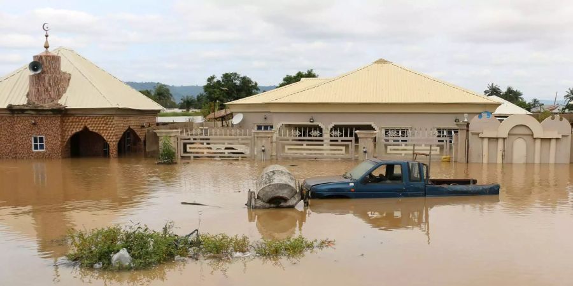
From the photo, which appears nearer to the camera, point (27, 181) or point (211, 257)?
point (211, 257)

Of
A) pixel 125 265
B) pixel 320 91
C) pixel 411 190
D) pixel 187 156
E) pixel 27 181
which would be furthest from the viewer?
pixel 320 91

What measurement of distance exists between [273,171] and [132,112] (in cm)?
1600

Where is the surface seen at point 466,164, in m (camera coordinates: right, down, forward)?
(7.69, 0.94, 21.41)

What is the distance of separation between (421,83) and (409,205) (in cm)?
1725

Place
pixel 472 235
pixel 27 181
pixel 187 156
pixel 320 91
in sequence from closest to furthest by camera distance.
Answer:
pixel 472 235, pixel 27 181, pixel 187 156, pixel 320 91

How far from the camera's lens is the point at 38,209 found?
12570 mm

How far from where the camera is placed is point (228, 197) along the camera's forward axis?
1403cm

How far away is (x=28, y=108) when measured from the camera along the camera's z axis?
2353 cm

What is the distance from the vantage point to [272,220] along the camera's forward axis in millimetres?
11258

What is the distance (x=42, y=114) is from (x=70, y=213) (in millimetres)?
13766

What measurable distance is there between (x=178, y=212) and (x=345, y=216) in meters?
3.99

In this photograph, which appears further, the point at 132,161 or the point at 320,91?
the point at 320,91

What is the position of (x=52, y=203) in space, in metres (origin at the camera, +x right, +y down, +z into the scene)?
(-6.23, 1.60, 13.38)

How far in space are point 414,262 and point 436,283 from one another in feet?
2.85

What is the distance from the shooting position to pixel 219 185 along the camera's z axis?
16047mm

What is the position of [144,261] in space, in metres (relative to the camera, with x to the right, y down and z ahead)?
(-2.28, 1.91, 8.09)

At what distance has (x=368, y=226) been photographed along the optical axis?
10.7 meters

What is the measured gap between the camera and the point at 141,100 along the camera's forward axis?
28656 millimetres

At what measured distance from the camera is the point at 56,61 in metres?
24.6

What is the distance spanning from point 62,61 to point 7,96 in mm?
3411

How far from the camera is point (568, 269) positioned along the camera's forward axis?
26.3 feet

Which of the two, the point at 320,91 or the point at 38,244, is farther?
the point at 320,91
